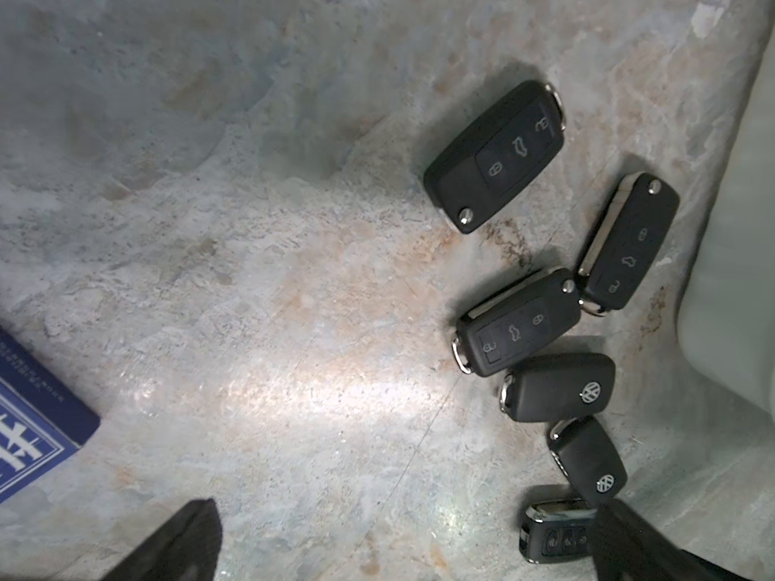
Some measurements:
* **the dark fob seen at (512, 140) distance from viewpoint:** 15.5cm
* **sideways and up-down end effector shift to the dark fob seen at (512, 140):** right: 4.5cm, up: 7.2cm
* **end effector tip to the car key seen at (519, 321) distance:** 11.0cm
